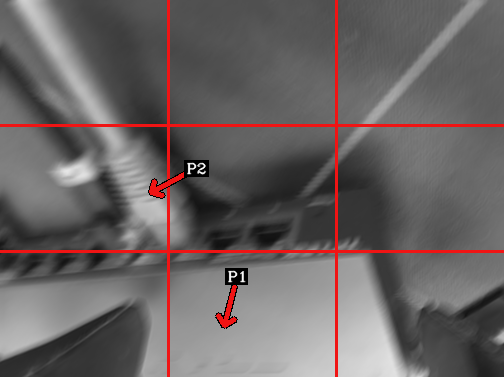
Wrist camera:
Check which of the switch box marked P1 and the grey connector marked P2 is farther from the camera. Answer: The switch box is further.
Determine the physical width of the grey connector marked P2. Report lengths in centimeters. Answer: About 1.6 cm, judging by the image.
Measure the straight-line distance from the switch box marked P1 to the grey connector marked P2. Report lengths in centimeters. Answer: About 4.8 cm, straight-line.
